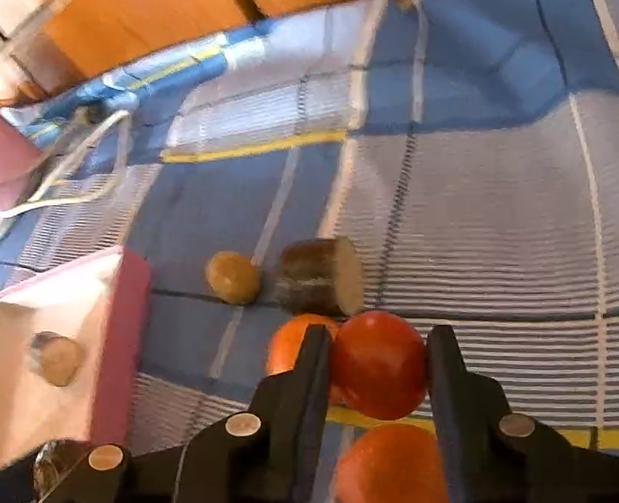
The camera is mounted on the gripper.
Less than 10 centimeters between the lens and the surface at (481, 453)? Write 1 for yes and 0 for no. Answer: 1
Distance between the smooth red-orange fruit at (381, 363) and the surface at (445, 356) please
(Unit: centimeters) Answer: ~1.8 centimeters
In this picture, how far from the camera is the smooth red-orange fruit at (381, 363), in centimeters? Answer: ~11.4 centimeters
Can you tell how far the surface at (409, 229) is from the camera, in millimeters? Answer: ~210 millimeters
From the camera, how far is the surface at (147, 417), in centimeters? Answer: ~22.2 centimeters
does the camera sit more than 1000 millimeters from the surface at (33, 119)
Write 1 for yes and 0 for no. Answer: 0
